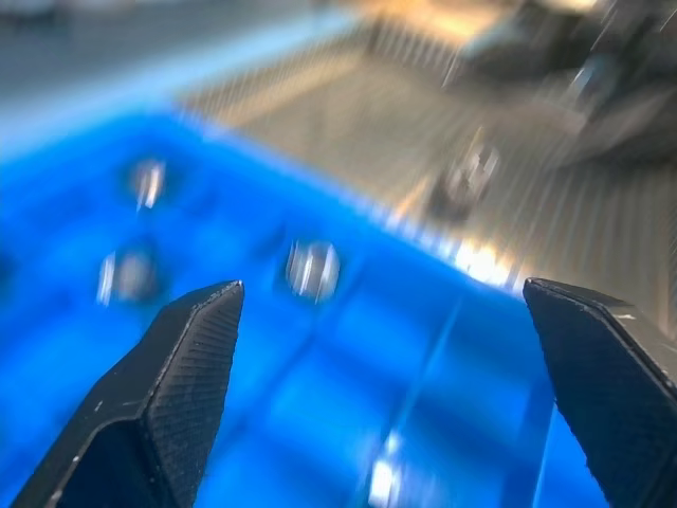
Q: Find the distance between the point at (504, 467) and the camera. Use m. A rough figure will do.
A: 0.17 m
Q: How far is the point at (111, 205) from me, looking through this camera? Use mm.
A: 241 mm
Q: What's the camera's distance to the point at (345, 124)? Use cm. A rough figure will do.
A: 41 cm
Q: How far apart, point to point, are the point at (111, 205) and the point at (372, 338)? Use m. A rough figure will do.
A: 0.17 m
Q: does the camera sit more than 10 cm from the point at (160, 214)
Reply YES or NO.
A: YES
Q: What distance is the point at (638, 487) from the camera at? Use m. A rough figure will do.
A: 0.06 m
